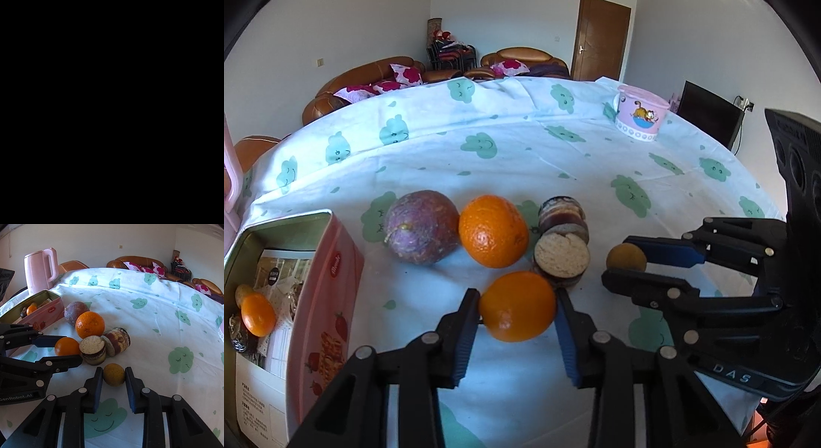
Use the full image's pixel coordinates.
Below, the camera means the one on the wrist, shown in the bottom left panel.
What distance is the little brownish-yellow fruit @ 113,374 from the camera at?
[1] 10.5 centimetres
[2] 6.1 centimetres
1
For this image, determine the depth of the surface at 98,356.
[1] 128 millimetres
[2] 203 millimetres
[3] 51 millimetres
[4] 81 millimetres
1
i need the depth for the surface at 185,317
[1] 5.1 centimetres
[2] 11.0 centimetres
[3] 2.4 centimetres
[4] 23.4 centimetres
4
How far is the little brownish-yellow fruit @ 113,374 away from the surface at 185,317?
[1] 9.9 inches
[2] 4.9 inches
1
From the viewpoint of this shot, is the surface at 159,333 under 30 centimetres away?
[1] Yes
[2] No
1
